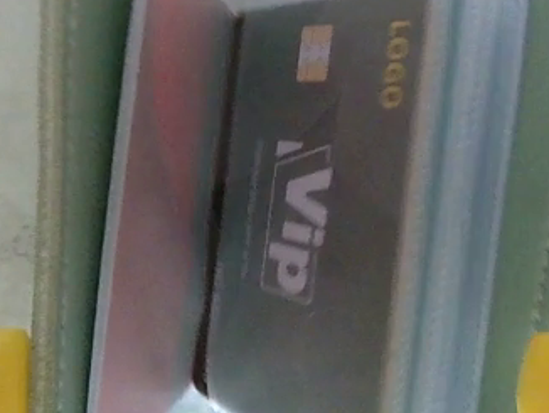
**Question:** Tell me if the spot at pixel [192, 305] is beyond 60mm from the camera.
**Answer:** Yes.

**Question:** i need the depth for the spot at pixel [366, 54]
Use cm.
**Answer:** Its depth is about 11.3cm.

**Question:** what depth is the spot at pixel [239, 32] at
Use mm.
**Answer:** 131mm from the camera.

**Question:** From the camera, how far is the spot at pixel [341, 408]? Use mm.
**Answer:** The camera is 114mm from the spot at pixel [341, 408].

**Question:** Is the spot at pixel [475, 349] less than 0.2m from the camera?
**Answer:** Yes.

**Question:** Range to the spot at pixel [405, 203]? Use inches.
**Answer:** 4.3in, roughly.

